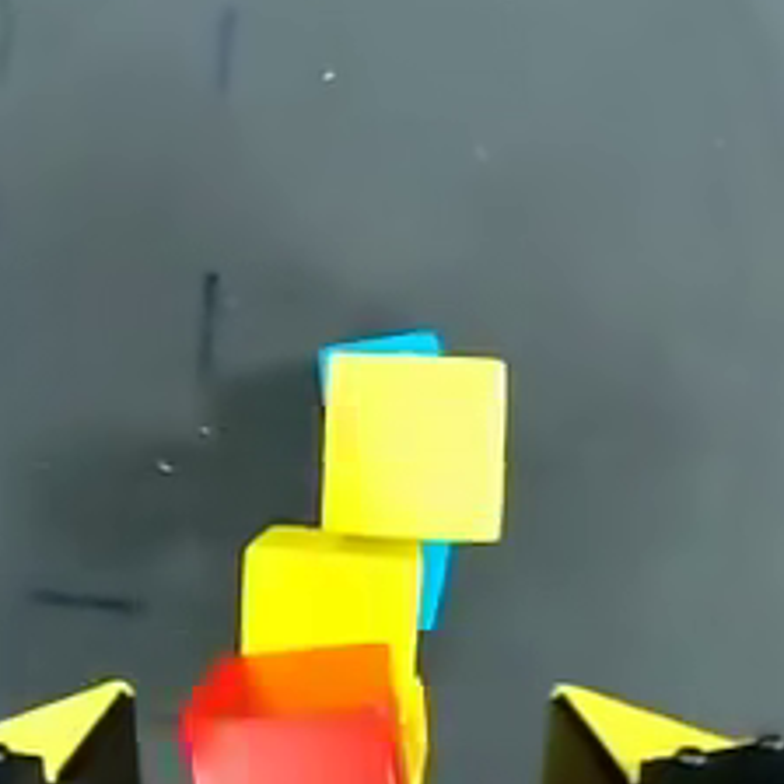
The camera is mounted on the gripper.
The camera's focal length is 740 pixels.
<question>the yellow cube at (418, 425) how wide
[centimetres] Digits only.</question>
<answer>3.0</answer>
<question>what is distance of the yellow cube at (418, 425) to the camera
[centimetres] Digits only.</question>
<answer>12.2</answer>
